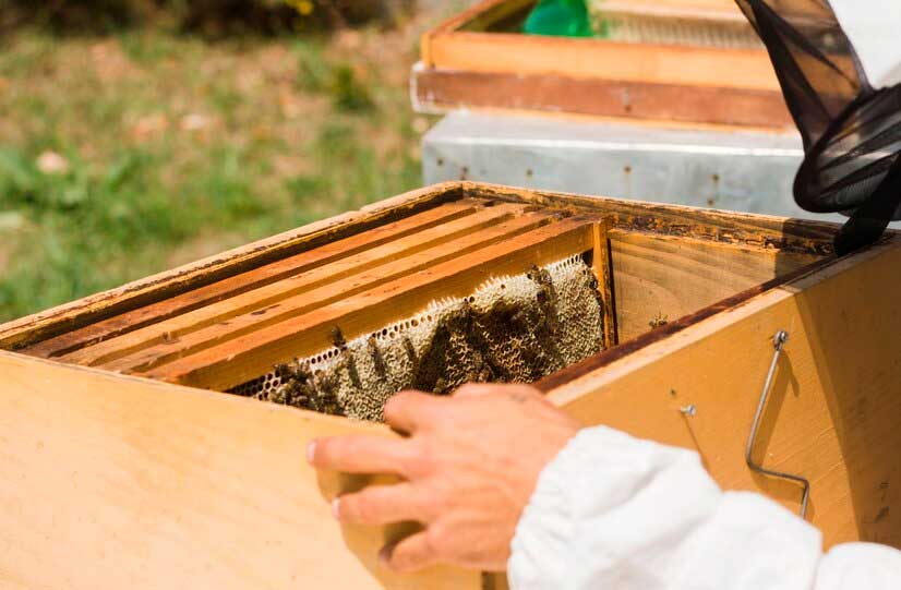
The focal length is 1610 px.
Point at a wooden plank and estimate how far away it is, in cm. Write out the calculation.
Location: (310, 285)
Edges: (64, 360), (545, 216)
Apparent size = √((545 − 64)² + (360 − 216)²) = 502 px
True size ≈ 35.4 cm
Distance from the camera = focal length × true size / apparent size = 1610 × 35.4 / 502 = 113.5 cm
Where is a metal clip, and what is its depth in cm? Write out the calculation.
Location: (756, 423)
Edges: (773, 336), (802, 517)
Apparent size = √((802 − 773)² + (517 − 336)²) = 183 px
True size ≈ 11.9 cm
Distance from the camera = focal length × true size / apparent size = 1610 × 11.9 / 183 = 104.7 cm
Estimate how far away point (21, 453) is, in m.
1.021
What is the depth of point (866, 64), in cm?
91.7
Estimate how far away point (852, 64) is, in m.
0.930
